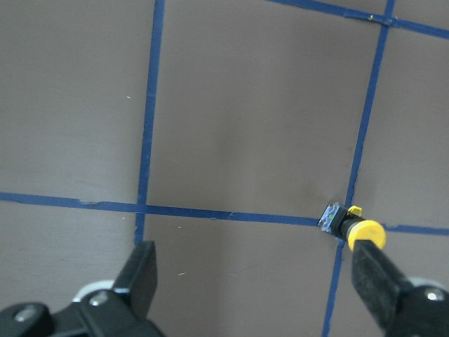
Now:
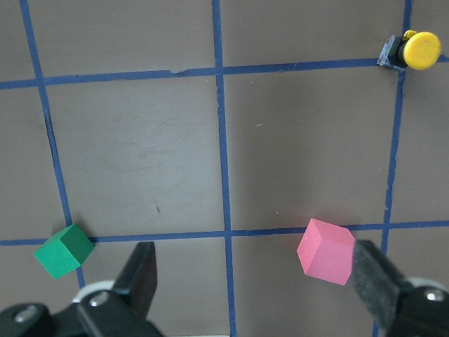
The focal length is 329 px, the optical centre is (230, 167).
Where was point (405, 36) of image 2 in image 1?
[350, 211]
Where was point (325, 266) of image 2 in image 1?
out of view
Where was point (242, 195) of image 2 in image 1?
out of view
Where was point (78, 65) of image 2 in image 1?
out of view
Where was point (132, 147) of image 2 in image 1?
[12, 285]
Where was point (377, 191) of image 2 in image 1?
out of view
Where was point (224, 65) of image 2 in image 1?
[148, 203]
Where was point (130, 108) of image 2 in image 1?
[18, 237]
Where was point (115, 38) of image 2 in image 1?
[13, 153]
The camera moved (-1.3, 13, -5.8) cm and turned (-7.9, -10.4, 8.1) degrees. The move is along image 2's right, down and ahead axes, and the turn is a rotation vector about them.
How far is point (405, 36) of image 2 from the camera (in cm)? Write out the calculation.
In image 1: (350, 211)
Lens distortion: small
Without the rotation = (350, 211) rotated by (7.9, 10.4, -8.1) degrees = (425, 144)
Parallax in y = 144 - 36 = 108 px
Pixels from centre = 144 - 167 = -23 px
Depth = (focal length * move down - pixels from centre * move ahead) / parallax = (329 * 13 - (-23) * (-5.8)) / 108 = (4277 - 133.4) / 108 = 4143.6 / 108 = 38.4 cm
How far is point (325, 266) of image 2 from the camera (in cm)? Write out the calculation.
In image 1: out of view, so can't triangulate
Depth by eye ≈ 44.7 cm
